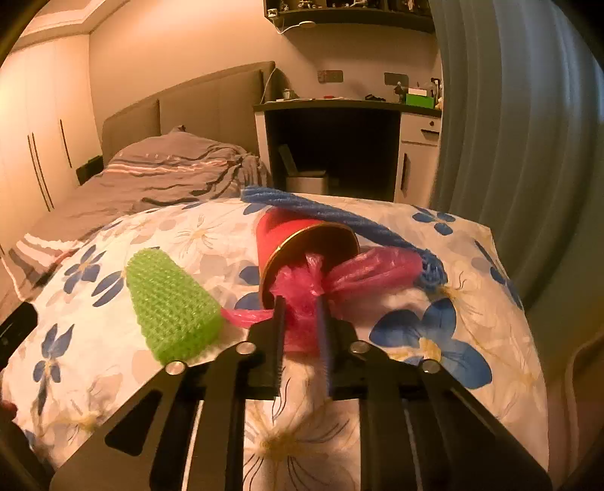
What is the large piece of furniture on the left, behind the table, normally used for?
Sleeping or resting

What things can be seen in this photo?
A red cup, a pink plastic bag, a green mesh item, a blue rope-like item, a gripper, a floral cloth, a bed, a desk and a curtain.

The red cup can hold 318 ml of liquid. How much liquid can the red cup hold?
318 ml

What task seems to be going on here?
The gripper seems to be picking up or moving the pink plastic by the red cup.

What is the distance between the camera and the spot at [164, 321] (centimetres)? Digits only.
13

